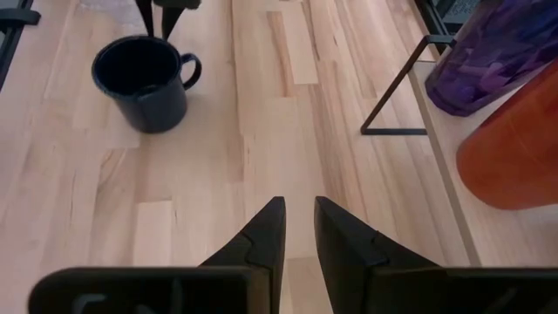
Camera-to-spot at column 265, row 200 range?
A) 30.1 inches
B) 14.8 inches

B

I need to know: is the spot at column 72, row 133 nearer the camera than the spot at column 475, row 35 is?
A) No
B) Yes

A

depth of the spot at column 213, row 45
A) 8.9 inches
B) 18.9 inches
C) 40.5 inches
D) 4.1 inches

B

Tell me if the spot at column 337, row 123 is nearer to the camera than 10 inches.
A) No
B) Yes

A

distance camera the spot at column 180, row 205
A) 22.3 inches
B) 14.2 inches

B

